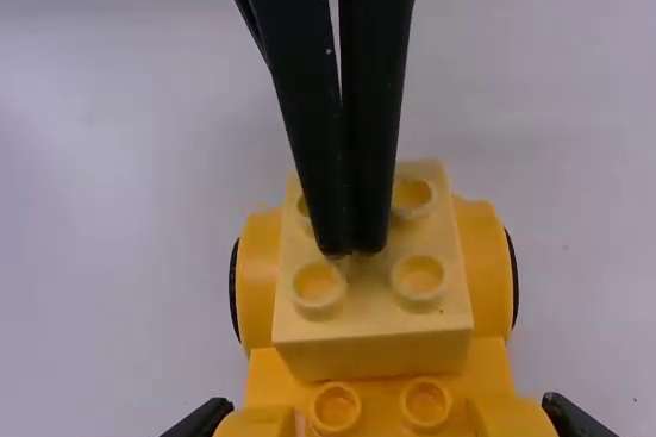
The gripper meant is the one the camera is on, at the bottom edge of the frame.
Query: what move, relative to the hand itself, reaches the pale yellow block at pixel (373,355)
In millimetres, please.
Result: Left: 2 mm, up: 20 mm, back: 4 mm
